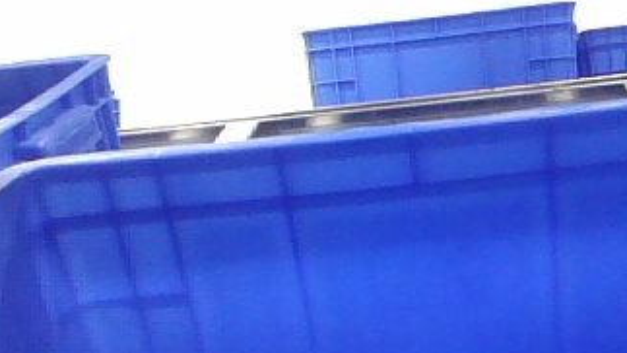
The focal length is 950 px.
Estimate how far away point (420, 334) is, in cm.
52.7
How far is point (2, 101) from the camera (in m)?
0.81
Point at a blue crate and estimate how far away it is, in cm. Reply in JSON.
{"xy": [503, 45], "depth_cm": 142.3}
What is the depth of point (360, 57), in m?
1.44
